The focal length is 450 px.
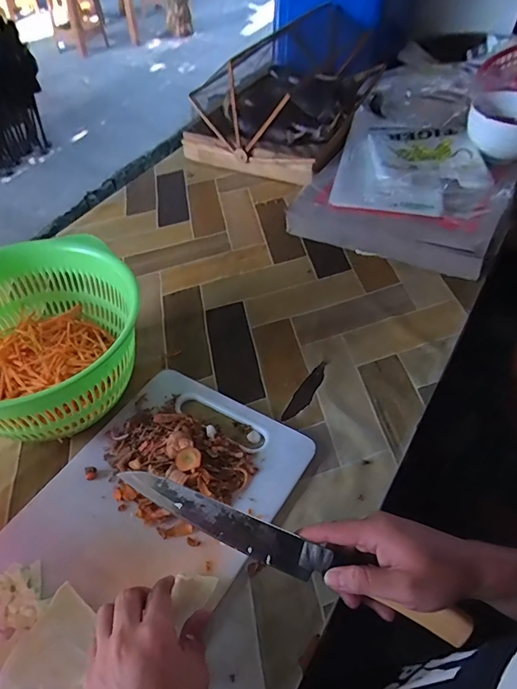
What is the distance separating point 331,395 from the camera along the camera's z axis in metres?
0.492

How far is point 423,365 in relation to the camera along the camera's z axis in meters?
0.526

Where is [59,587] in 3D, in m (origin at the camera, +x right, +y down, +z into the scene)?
(-0.160, 0.196, 0.325)

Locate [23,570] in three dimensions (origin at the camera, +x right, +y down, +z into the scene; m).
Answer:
(-0.200, 0.192, 0.342)

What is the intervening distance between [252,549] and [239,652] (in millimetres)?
79

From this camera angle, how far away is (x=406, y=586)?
28.8cm

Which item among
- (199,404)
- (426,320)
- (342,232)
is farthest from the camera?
(342,232)

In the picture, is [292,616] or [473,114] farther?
[473,114]

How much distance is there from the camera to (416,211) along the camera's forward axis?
0.688 metres

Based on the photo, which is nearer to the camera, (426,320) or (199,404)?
(199,404)

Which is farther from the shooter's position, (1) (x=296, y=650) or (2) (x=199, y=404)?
(2) (x=199, y=404)

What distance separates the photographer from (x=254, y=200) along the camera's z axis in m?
0.799

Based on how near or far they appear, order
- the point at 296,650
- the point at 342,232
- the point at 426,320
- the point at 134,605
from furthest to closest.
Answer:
the point at 342,232, the point at 426,320, the point at 296,650, the point at 134,605

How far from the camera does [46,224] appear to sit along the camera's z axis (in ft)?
7.958

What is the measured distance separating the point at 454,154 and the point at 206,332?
1.633 feet

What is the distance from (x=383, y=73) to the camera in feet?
3.085

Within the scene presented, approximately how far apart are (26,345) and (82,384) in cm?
13.4

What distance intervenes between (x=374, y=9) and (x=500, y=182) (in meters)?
0.411

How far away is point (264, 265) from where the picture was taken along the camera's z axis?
0.664 meters

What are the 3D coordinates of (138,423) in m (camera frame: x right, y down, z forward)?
(-0.124, 0.083, 0.447)

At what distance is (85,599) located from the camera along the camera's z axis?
32.7 centimetres

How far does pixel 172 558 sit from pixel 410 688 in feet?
0.660

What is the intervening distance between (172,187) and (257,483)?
0.585 m
